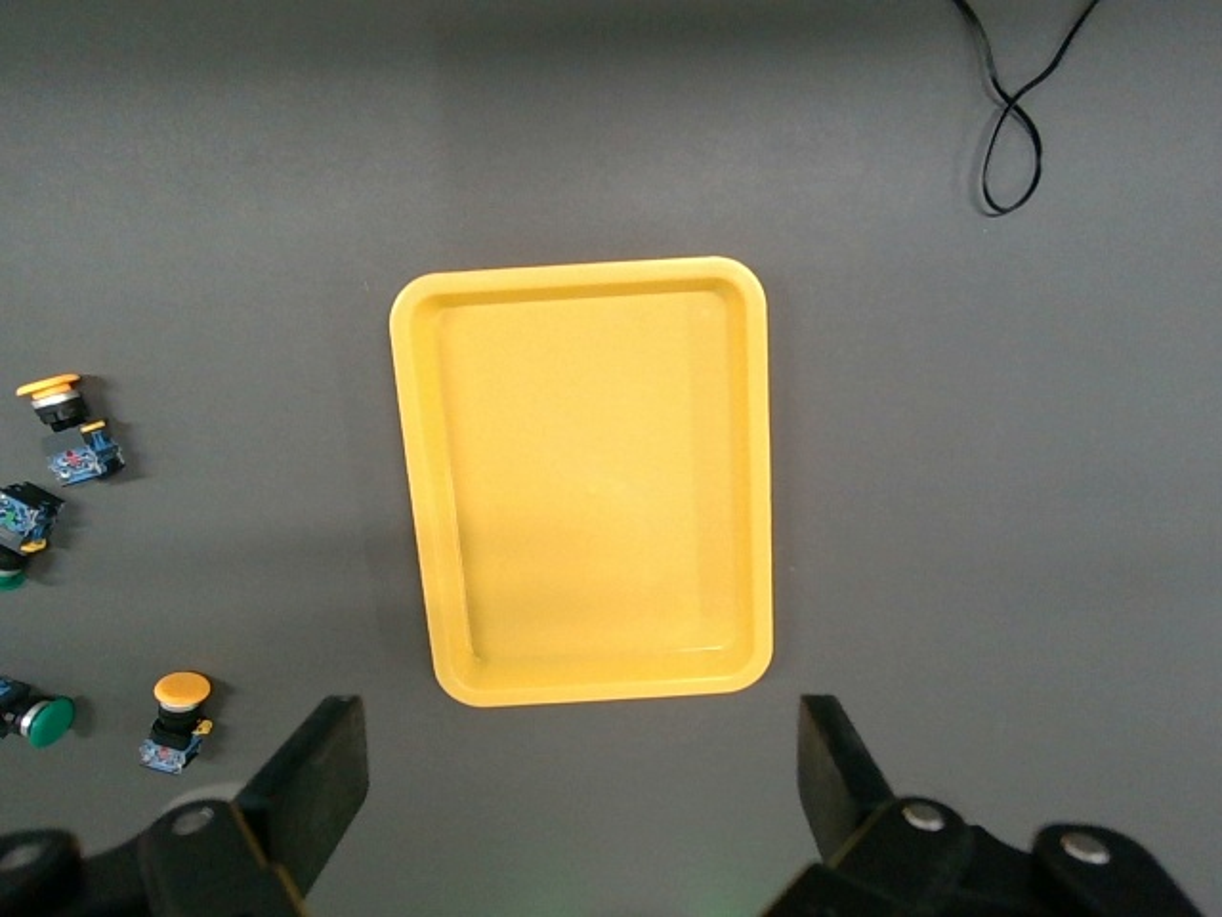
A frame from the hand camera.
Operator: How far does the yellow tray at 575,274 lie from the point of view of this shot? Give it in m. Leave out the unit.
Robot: 0.515
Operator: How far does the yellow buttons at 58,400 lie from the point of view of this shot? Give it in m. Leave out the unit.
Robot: 0.537
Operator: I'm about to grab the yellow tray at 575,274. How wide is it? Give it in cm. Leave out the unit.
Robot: 26.5
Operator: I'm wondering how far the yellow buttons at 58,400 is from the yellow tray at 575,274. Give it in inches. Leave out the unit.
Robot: 15.4
